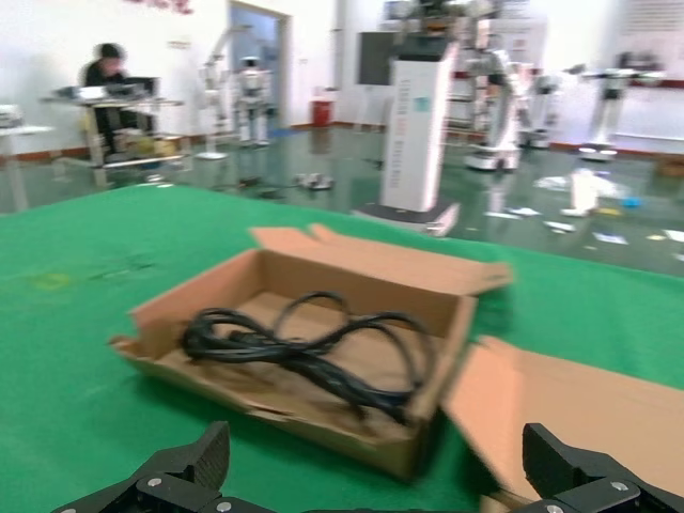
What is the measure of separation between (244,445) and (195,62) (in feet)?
20.254

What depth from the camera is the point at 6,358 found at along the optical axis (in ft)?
1.199

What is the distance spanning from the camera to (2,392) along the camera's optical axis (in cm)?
32.6

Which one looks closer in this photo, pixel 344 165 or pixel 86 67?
pixel 86 67

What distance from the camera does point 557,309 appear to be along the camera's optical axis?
501 mm

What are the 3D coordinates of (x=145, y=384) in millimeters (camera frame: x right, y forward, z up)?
(-165, 346, -104)

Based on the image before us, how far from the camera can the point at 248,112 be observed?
607.9 cm

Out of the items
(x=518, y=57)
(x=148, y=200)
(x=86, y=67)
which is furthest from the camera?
(x=518, y=57)

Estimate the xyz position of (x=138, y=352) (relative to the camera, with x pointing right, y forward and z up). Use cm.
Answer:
(-17.4, 35.1, -7.9)

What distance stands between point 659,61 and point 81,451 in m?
7.434

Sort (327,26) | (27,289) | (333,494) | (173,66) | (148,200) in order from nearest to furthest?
(333,494) → (27,289) → (148,200) → (173,66) → (327,26)

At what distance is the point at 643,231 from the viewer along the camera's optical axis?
3539mm

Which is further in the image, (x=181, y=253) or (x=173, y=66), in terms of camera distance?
(x=173, y=66)

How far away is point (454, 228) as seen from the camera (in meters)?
3.379

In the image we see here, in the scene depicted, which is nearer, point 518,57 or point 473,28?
point 473,28

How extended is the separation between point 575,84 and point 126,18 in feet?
19.635

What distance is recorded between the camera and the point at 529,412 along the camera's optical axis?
0.295 metres

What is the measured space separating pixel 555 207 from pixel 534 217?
49.1 cm

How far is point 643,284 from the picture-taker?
575 mm

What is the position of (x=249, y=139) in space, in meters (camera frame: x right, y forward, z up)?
(-1.404, 6.198, 1.770)

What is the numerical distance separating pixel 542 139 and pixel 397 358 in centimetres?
703.4

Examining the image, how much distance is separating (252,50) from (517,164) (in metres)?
4.212

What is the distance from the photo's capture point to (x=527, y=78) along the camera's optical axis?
5.094 metres
